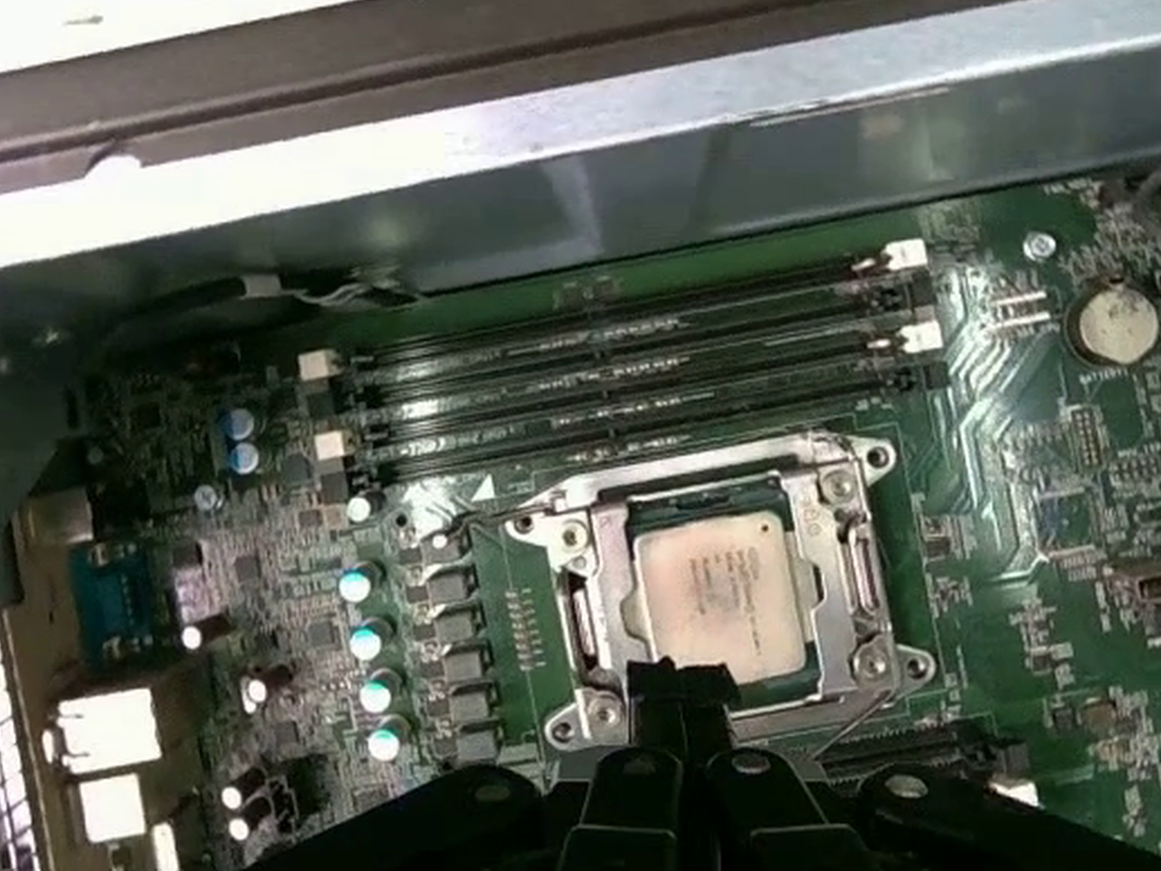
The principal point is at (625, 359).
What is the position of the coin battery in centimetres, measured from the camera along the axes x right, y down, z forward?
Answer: 12.6, -1.0, 22.5
